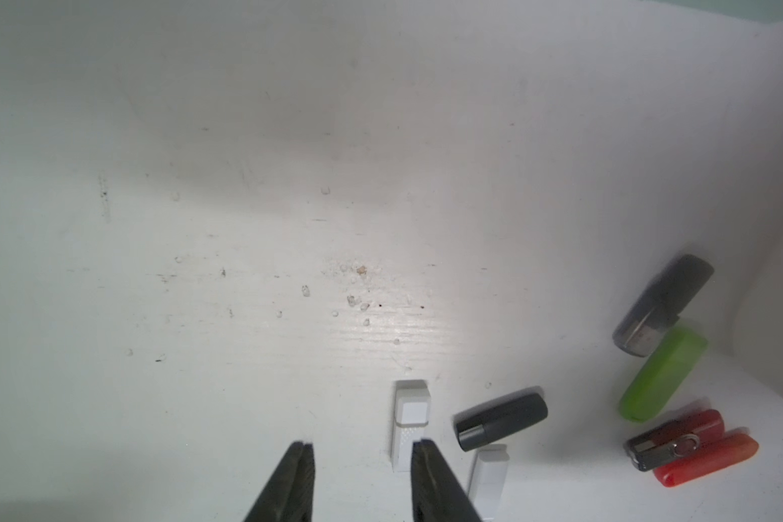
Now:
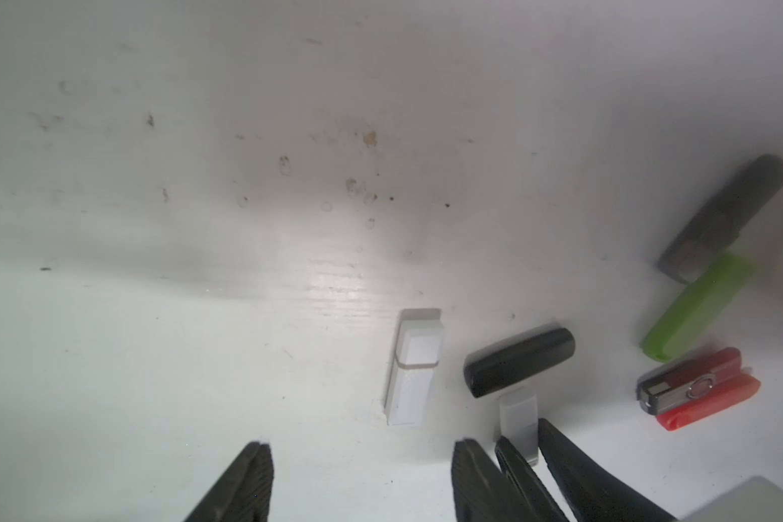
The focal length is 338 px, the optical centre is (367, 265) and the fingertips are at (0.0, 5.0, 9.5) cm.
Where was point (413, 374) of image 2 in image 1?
[408, 431]
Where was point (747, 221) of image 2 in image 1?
[683, 306]
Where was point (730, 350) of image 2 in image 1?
[711, 412]
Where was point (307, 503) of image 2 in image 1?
out of view
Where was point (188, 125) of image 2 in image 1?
[245, 273]
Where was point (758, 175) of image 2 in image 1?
[684, 271]
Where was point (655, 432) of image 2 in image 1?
[657, 488]
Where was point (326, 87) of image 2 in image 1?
[329, 244]
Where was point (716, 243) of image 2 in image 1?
[659, 325]
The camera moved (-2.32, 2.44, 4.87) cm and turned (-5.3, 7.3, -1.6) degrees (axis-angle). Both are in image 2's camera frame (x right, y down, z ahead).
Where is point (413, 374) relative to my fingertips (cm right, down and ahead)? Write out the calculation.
Same point in image 1: (408, 431)
Lens distortion: small
Corrected for the turn = (408, 431) rotated by (5.3, -7.3, 1.6) degrees = (360, 393)
Shift in x = 360 - 413 = -53 px
Pixels from centre = 360 - 367 = -7 px
Depth = (focal length · move right - pixels from centre · move ahead) / shift = (338 · (-2.32) - (-7) · 4.87) / (-53) = (-784.16 - (-34.09)) / (-53) = -750.07 / (-53) = 14.2 cm
Right of the camera ≈ 1.9 cm
Down from the camera ≈ 4.3 cm
From the fingertips = (right, down, depth) - fingertips = (1.9, 4.3, 14.2) - (0.0, 5.0, 9.5) = (1.9, -0.7, 4.7) cm
Between the fingers? no
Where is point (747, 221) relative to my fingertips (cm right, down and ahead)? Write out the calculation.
Same point in image 1: (683, 306)
Lens distortion: small
Corrected for the turn = (683, 306) rotated by (5.3, -7.3, 1.6) degrees = (608, 279)
Shift in x = 608 - 747 = -139 px
Pixels from centre = 608 - 367 = 241 px
Depth = (focal length · move right - pixels from centre · move ahead) / shift = (338 · (-2.32) - 241 · 4.87) / (-139) = (-784.16 - 1173.67) / (-139) = -1957.83 / (-139) = 14.1 cm
Right of the camera = (x - centre x) · depth / focal length = (747 - 367) · 14.1 / 338 = 15.9 cm
Down from the camera = (y - centre y) · depth / focal length = (221 - 265) · 14.1 / 338 = -1.8 cm
From the fingertips = (right, down, depth) - fingertips = (15.9, -1.8, 14.1) - (0.0, 5.0, 9.5) = (15.9, -6.8, 4.6) cm
Between the fingers? no
